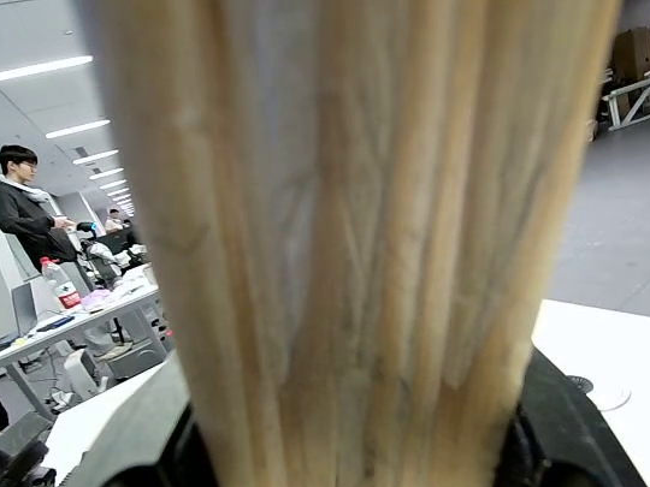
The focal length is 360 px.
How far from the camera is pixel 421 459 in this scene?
57mm

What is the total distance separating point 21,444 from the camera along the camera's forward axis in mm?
209

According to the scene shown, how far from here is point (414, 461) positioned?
5.7 cm

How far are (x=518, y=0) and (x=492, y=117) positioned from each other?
1.1 centimetres

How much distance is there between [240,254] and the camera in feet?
0.16

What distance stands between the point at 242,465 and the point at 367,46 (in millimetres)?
63

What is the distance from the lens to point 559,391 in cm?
5.8

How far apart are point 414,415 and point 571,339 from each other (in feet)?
1.39

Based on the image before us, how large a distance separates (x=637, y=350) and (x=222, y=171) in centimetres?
44.0

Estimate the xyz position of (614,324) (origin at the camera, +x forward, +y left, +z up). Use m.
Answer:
(0.378, -0.318, -0.088)

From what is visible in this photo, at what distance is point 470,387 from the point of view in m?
0.05

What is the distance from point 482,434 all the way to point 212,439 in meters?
0.04

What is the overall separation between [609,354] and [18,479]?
47.6 cm

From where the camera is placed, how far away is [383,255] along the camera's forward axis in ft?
0.16

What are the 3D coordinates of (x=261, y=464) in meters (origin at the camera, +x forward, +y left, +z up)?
(0.058, 0.011, -0.037)

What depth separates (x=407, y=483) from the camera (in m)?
0.06

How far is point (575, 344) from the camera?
14.61 inches

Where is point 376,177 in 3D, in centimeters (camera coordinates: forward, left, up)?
(4.5, -0.6, 0.8)
